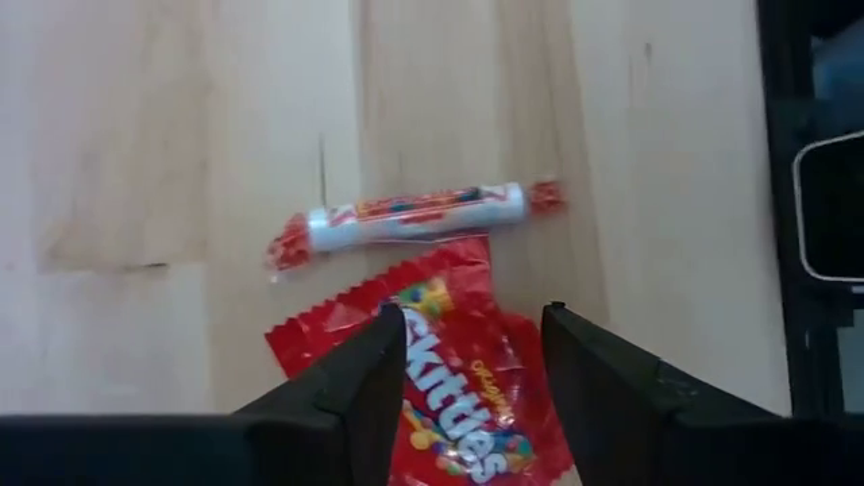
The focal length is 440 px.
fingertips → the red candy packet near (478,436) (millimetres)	40
